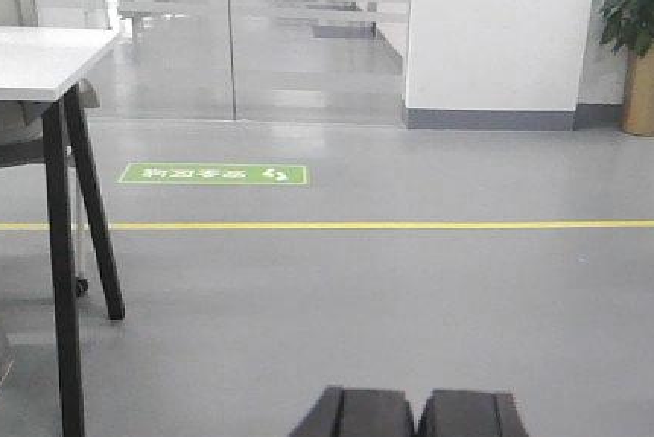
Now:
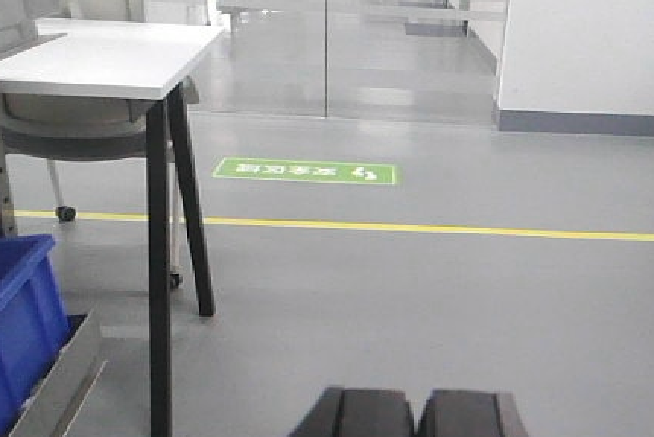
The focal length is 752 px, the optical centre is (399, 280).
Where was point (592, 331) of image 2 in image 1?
[500, 313]
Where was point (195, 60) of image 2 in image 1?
[91, 61]
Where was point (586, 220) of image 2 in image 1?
[492, 211]
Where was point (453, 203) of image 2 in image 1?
[365, 199]
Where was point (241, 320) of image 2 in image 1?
[153, 322]
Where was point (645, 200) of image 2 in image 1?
[548, 190]
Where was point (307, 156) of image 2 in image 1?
[217, 158]
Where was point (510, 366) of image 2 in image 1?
[423, 350]
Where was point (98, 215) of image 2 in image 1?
out of view
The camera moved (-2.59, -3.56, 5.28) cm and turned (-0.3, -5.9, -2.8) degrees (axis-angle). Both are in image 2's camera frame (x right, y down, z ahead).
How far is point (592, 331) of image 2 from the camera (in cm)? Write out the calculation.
Match in image 1: (500, 313)
Lens distortion: small
Corrected for the turn = (500, 313) rotated by (0.3, 5.9, 2.8) degrees = (578, 317)
Shift in x = 578 - 592 = -14 px
Pixels from centre = 578 - 399 = 179 px
Depth = (focal length * move right - pixels from centre * move ahead) / shift = (752 * (-2.59) - 179 * 5.28) / (-14) = (-1947.68 - 945.12) / (-14) = -2892.8 / (-14) = 206.6 cm
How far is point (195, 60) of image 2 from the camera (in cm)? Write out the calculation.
Match in image 1: (91, 61)
Lens distortion: small
Corrected for the turn = (91, 61) rotated by (0.3, 5.9, 2.8) degrees = (188, 52)
Shift in y = 52 - 60 = -8 px, too small to triangulate
Depth by eye ≈ 152.7 cm
